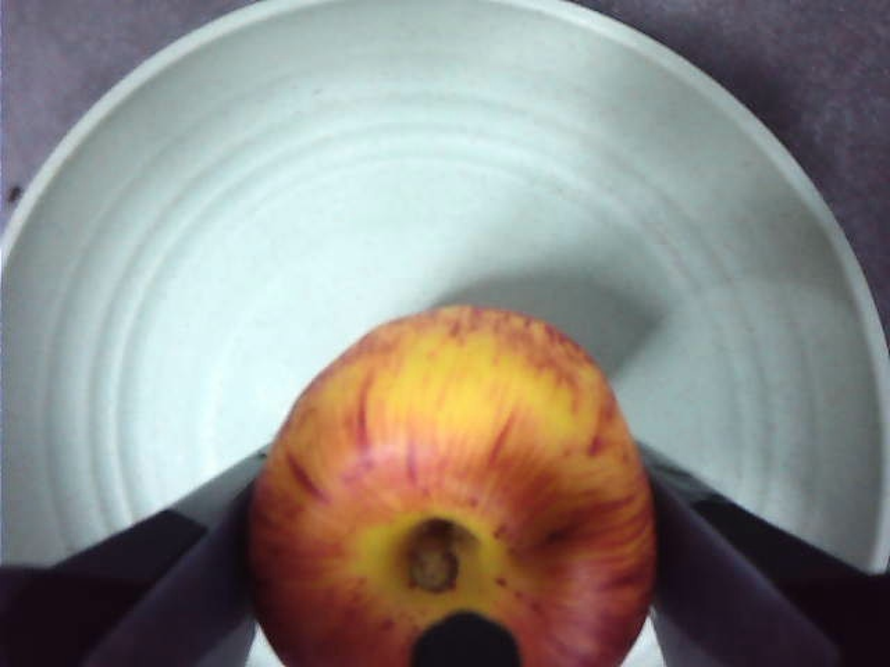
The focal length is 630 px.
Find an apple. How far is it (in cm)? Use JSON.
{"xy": [459, 418], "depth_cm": 8.1}
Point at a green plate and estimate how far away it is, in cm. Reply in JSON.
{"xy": [210, 278], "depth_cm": 15.1}
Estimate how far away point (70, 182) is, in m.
0.14
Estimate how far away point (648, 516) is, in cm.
9.0
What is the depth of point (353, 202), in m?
0.14
